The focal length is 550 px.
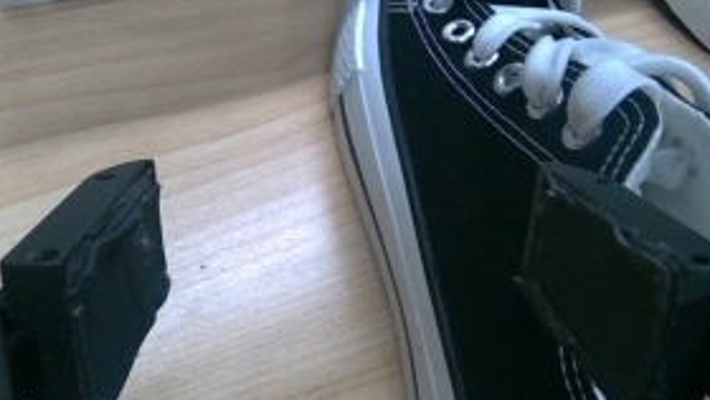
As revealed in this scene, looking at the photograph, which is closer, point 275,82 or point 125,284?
point 125,284

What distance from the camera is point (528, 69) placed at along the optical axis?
16.2 cm

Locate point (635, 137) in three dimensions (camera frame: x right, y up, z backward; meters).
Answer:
(0.071, 0.016, -0.146)

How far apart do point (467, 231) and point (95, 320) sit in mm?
104

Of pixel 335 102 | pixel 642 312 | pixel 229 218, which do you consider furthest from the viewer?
pixel 335 102

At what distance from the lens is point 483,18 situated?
181 millimetres

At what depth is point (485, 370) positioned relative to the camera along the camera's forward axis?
14.0 cm

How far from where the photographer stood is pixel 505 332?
0.460ft

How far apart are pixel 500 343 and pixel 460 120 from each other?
6.6cm

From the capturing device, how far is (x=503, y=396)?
138mm

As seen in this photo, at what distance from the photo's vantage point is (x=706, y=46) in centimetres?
30.1

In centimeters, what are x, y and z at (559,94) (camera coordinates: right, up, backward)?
(5.6, 2.9, -15.7)

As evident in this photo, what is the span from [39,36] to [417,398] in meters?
0.17

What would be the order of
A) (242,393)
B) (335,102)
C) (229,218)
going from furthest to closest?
(335,102)
(229,218)
(242,393)

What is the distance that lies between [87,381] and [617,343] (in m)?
0.08

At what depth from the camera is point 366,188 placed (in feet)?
0.57

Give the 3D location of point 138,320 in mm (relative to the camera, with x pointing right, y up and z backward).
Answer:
(-37, -21, -91)

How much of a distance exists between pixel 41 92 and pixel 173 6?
0.06 meters

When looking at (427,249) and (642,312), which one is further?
(427,249)

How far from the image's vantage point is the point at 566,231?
0.312 feet

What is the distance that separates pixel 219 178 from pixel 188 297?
41 millimetres

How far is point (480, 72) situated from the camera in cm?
17.2

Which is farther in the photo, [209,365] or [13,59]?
[13,59]
